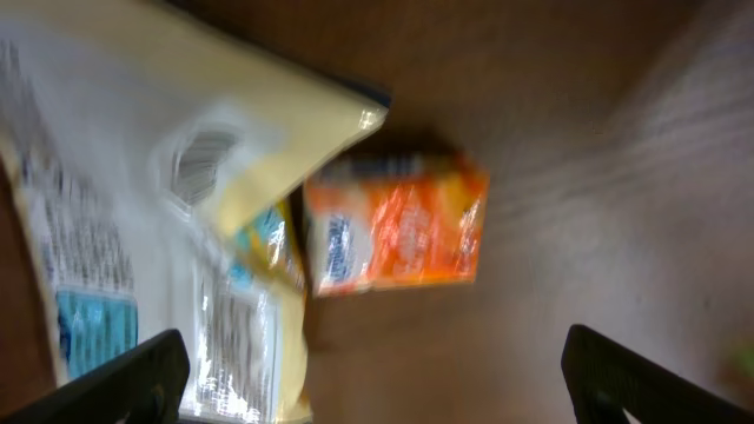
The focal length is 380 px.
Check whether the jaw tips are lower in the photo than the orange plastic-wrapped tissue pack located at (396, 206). Yep
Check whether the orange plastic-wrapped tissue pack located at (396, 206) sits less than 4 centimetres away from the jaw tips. Nope
